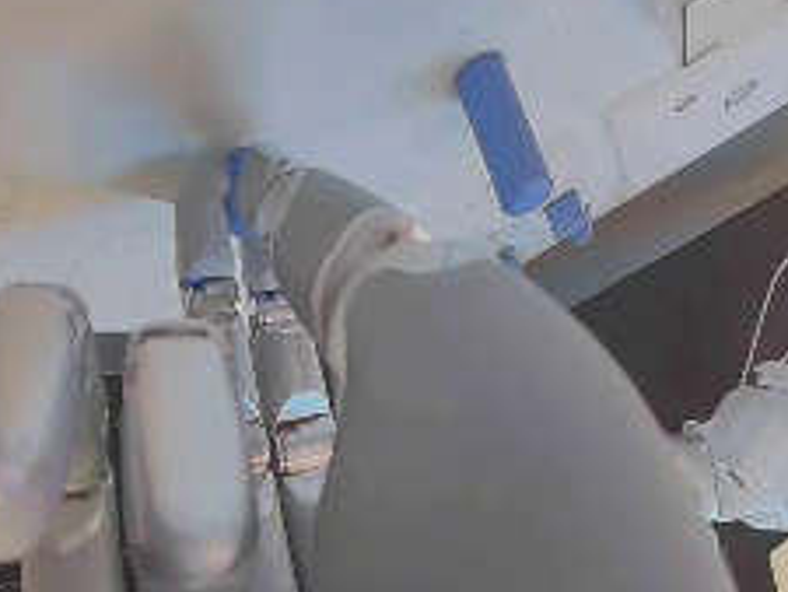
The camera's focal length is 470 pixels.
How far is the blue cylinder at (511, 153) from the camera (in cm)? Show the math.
True size: about 4.0 cm
Endpoints: (474, 57), (532, 207)
Size in the image = sqrt((532 - 474)^2 + (207 - 57)^2) = 161 px
Depth = focal length * true size / size in the image = 470 * 4.0 / 161 = 11.7 cm
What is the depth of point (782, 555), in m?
0.87
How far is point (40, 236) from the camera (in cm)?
14.0
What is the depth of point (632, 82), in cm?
18.2
